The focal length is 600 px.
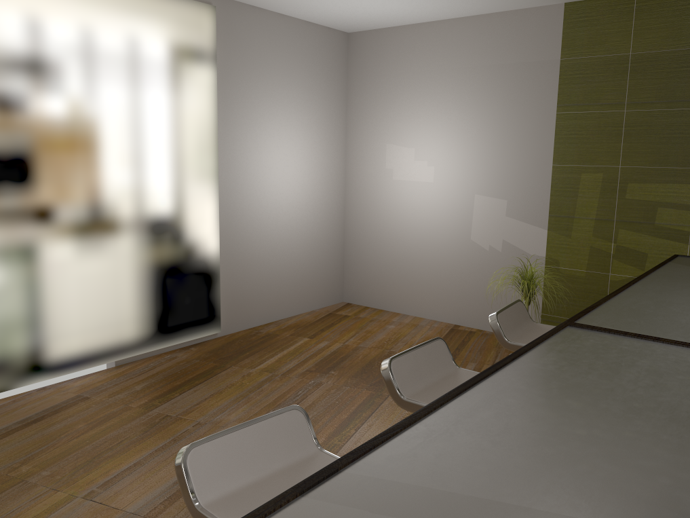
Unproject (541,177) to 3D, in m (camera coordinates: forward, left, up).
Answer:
(4.99, -1.63, 0.67)

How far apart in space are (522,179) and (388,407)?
7.97 feet

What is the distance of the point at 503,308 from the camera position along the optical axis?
2760 millimetres

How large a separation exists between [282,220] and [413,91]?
1723 millimetres

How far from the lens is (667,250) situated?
447 cm

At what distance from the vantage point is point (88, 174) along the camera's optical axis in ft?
13.2

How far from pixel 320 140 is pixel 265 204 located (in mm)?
950

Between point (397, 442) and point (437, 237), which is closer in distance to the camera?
point (397, 442)

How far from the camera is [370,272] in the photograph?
20.3ft

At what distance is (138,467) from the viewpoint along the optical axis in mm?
2967

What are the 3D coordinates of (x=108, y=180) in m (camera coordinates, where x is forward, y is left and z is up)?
(4.13, 1.62, 0.54)

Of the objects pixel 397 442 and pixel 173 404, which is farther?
pixel 173 404

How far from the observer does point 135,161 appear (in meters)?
4.28

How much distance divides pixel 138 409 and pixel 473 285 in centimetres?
312

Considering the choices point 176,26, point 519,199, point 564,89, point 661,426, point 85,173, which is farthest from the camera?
point 519,199

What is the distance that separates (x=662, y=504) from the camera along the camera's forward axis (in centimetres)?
71

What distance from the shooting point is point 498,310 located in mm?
2725

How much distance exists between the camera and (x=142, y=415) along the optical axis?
3561 millimetres

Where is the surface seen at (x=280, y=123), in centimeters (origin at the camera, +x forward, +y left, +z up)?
(540, 58, 121)

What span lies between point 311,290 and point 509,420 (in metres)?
5.12

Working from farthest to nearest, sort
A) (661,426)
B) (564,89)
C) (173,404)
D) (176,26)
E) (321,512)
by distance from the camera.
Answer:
(564,89)
(176,26)
(173,404)
(661,426)
(321,512)

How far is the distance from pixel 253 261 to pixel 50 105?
83.3 inches

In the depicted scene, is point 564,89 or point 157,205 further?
point 564,89
